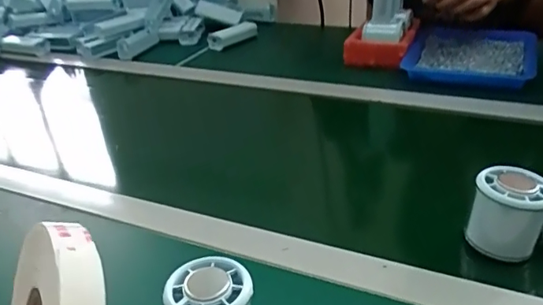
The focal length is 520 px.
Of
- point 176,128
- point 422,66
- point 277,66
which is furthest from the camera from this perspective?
point 277,66

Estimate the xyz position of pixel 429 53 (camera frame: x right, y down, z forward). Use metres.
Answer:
(0.250, -0.157, 0.830)

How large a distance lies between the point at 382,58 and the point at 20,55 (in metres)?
0.703

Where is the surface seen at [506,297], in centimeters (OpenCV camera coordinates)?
(17.4, 10.8, 39.3)

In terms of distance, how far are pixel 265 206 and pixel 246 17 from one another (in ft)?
1.437

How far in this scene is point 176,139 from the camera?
39.88 inches

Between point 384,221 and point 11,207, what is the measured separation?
87.6 centimetres

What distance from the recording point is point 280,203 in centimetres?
122.2

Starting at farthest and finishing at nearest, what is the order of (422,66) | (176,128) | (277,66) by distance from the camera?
1. (277,66)
2. (176,128)
3. (422,66)

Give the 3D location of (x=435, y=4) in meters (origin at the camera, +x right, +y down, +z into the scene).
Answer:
(0.241, -0.218, 0.771)

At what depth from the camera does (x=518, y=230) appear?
41.9 centimetres

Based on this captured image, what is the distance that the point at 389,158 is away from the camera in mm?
1021

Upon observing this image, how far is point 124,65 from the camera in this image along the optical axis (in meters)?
0.890

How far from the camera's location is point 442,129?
0.950 m

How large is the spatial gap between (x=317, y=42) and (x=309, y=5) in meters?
0.090

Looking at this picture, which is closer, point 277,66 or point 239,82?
point 239,82

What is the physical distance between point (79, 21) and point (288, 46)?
1.439 ft

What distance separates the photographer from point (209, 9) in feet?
3.245

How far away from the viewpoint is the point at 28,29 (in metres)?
1.116

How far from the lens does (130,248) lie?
1.606ft

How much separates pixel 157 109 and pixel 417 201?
59.7 cm

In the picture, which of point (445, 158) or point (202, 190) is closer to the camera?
point (445, 158)

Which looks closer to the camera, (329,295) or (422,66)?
(329,295)
